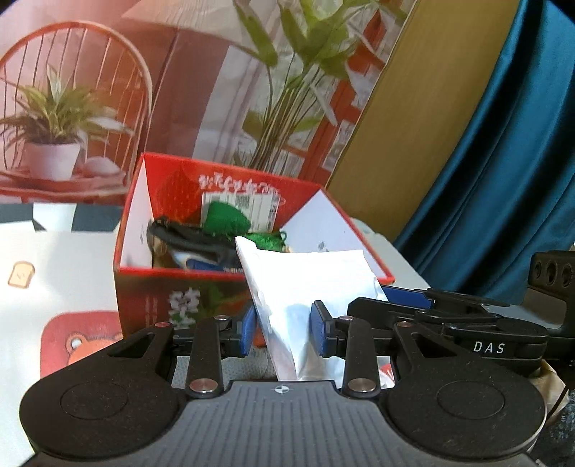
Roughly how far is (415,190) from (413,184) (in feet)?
0.063

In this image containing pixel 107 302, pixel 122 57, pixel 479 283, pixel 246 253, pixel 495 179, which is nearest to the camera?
pixel 246 253

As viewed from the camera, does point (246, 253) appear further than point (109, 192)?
No

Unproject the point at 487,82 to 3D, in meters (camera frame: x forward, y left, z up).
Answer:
(0.491, -0.584, 0.456)

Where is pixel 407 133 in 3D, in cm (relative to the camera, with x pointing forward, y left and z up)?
(64.2, -34.4, 30.2)

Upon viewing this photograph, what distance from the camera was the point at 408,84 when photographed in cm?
57.1

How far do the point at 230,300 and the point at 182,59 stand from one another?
0.452 metres

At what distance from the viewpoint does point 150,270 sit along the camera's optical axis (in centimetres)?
18.4

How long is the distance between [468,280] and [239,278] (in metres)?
0.580

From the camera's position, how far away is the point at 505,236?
0.455 metres

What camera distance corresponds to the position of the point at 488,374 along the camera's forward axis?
0.052 m

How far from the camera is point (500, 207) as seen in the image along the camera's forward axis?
450mm

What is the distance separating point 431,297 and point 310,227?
25.7 cm

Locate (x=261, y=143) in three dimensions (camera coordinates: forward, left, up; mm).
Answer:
(598, 50, 232)

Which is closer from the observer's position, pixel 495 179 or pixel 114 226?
pixel 114 226

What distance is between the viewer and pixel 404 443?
38 mm

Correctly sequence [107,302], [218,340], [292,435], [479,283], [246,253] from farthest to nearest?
[479,283], [107,302], [246,253], [218,340], [292,435]

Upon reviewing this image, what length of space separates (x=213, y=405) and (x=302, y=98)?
62.5cm

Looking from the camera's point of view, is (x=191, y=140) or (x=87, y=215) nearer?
(x=87, y=215)

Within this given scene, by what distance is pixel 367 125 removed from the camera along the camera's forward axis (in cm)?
65.7

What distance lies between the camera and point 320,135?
2.110 feet

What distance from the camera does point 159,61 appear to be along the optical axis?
1.241 ft

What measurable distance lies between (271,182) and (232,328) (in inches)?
13.78
